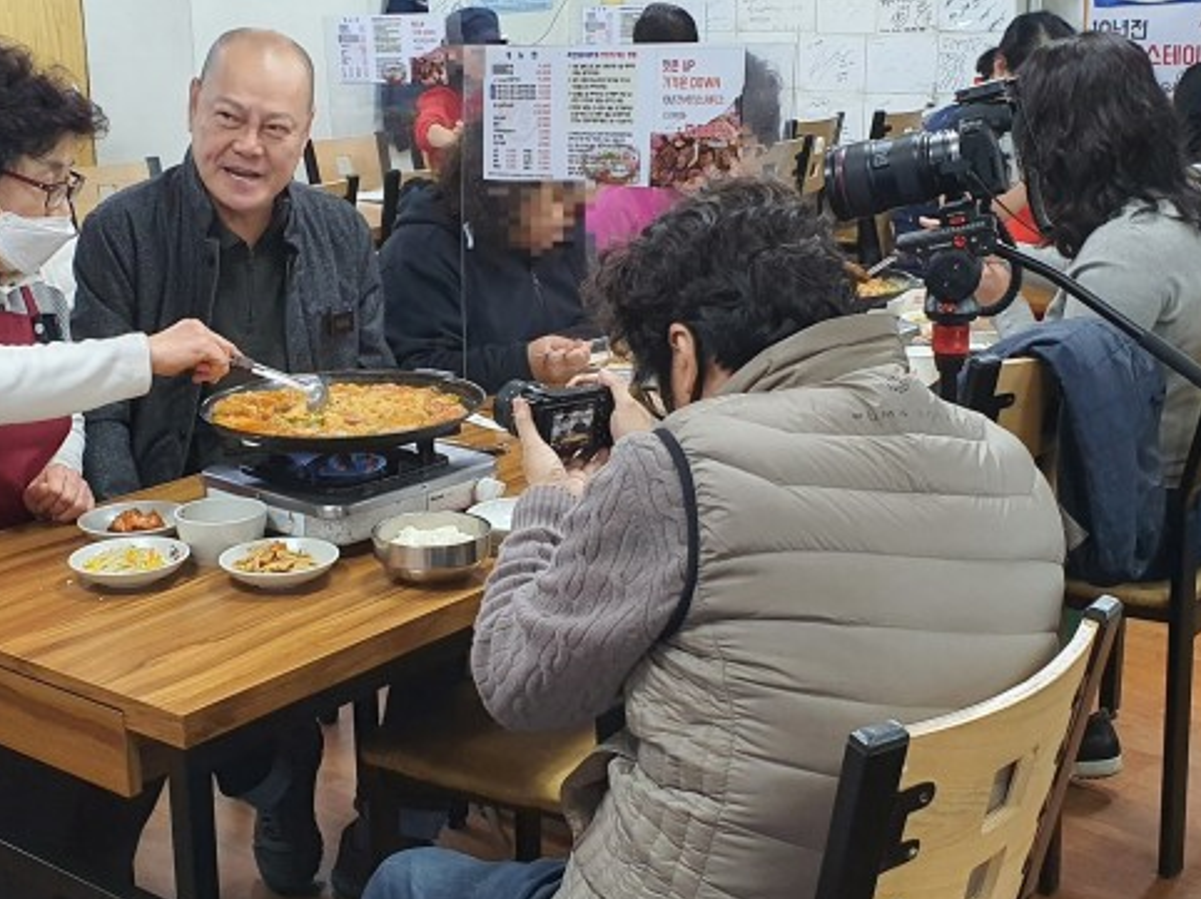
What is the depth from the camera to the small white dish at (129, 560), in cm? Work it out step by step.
Edge pixels: (69, 569), (190, 559)
True span parallel to the image plane ≈ 14.0 cm
Span in the image = √((190 − 69)² + (569 − 559)²) = 121 px
Focal length ≈ 1650 px
Depth = focal length × true span ÷ span in the image = 1650 × 14.0 ÷ 121 = 190.9 cm
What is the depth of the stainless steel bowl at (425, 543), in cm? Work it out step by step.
Edge pixels: (374, 551), (492, 543)
True span parallel to the image plane ≈ 13.5 cm
Span in the image = √((492 − 374)² + (551 − 543)²) = 118 px
Depth = focal length × true span ÷ span in the image = 1650 × 13.5 ÷ 118 = 188.8 cm
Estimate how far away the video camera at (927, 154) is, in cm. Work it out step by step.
Edge pixels: (824, 177), (1009, 155)
True span parallel to the image plane ≈ 25.6 cm
Span in the image = √((1009 − 824)² + (177 − 155)²) = 186 px
Depth = focal length × true span ÷ span in the image = 1650 × 25.6 ÷ 186 = 227.1 cm
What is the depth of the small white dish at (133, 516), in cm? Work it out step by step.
Edge pixels: (77, 521), (176, 515)
True span parallel to the image plane ≈ 12.6 cm
Span in the image = √((176 − 77)² + (521 − 515)²) = 99 px
Depth = focal length × true span ÷ span in the image = 1650 × 12.6 ÷ 99 = 210.0 cm
